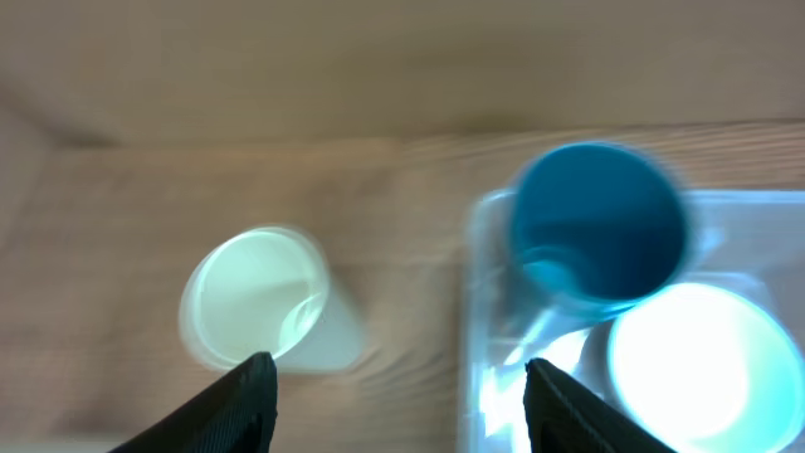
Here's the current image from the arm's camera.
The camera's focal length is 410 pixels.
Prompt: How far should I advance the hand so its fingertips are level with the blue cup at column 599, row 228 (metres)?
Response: The blue cup at column 599, row 228: 0.162 m.

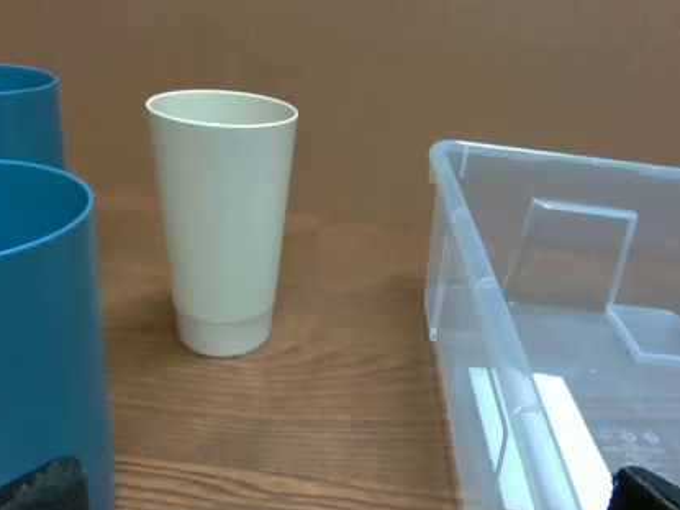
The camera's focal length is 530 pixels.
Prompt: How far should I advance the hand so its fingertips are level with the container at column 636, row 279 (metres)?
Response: The container at column 636, row 279: 0.340 m.

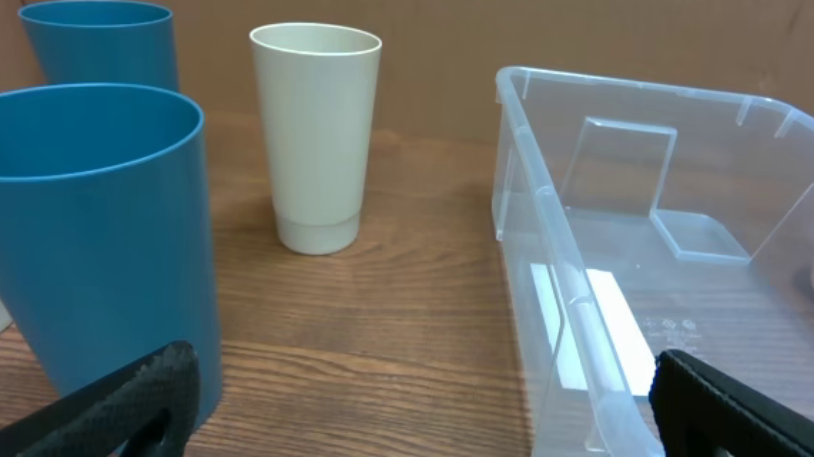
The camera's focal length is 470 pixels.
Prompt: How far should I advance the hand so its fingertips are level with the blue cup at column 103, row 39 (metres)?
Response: The blue cup at column 103, row 39: 0.235 m.

